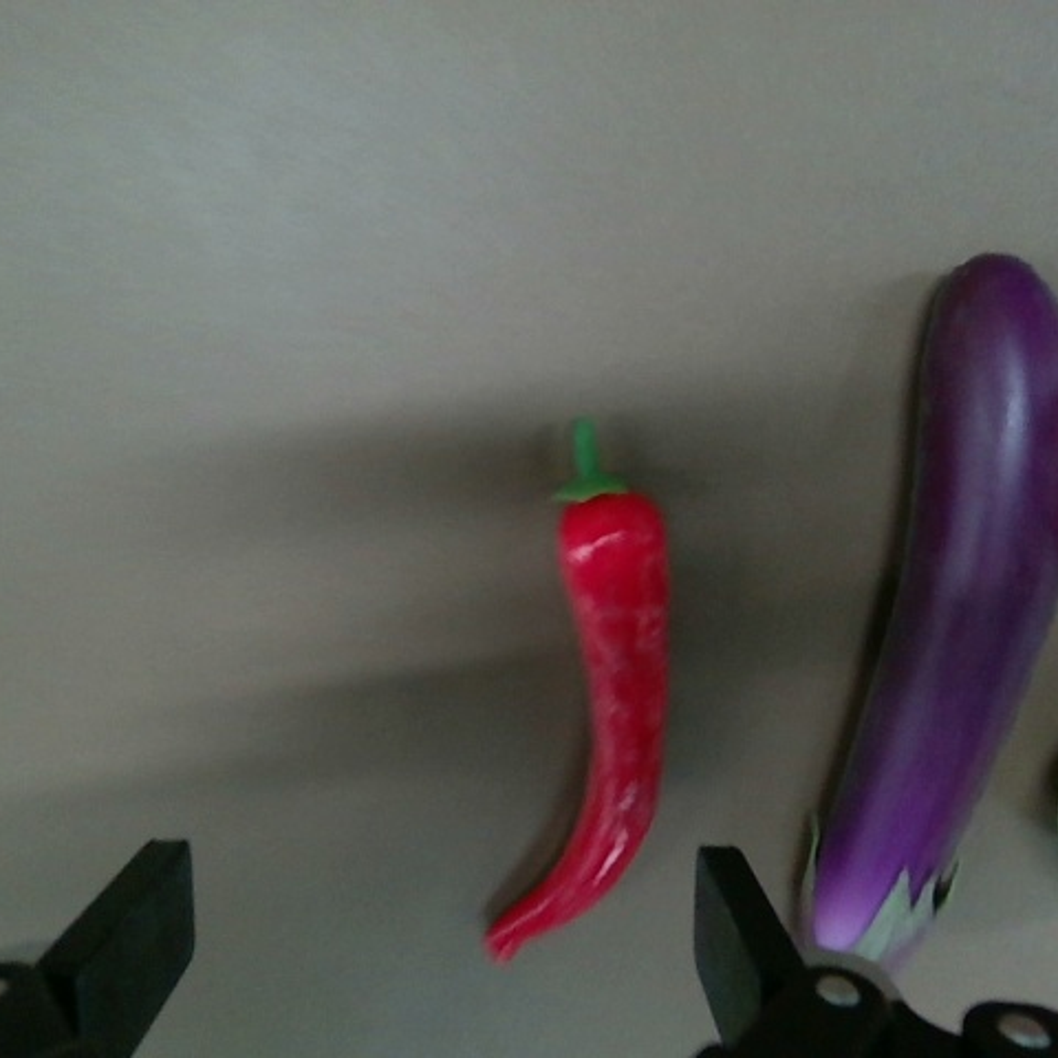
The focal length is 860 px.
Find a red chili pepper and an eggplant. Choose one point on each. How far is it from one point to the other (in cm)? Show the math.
Red chili pepper: at (613, 530), depth ≈ 22.9 cm
Eggplant: at (995, 474), depth ≈ 22.3 cm
Gap in the image plane ≈ 10.1 cm
Depth gap = 22.9 - 22.3 = 0.6 cm
Distance = √(gap in the image plane² + depth gap²) = √(10.1² + 0.6²) = 10.1 cm
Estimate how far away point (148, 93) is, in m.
0.207
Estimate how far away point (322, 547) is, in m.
0.246
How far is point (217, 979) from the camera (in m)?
0.284
